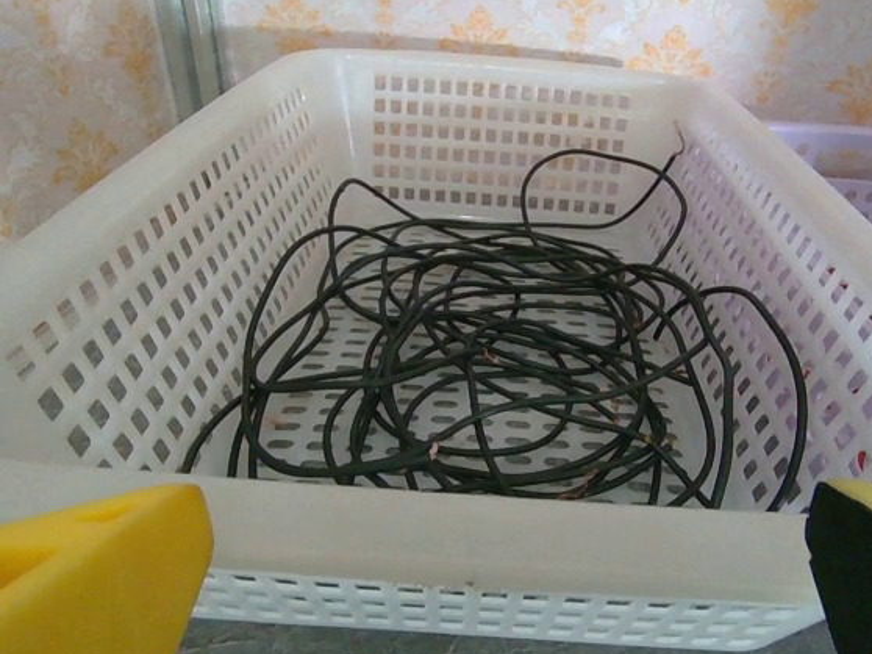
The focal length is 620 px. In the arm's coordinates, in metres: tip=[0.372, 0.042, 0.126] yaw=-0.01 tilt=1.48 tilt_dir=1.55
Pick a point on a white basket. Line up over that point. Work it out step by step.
White basket: at (130, 293)
Where the gripper would land: (494, 557)
Error right in the image ≈ -0.115 m
Error up in the image ≈ 0.100 m
Image right, in the arm's axes = (cos(yaw), sin(yaw)) = (cos(-0.01), sin(-0.01)) = (1.000, -0.010)
Image up, in the arm's axes = (-sin(yaw), cos(yaw)) = (0.010, 1.000)
Move = error right × image right + error up × image up = -0.115 × (1.000, -0.010) + 0.100 × (0.010, 1.000) = (-0.114, 0.101) m
Target = tip + move = (0.372, 0.042) + (-0.114, 0.101) = (0.258, 0.143) m
Distance to move = √((-0.114)² + 0.101²) = 0.152 m
Lined up before the move (within 0.02 m)? 0.152 ≥ 0.02, so no
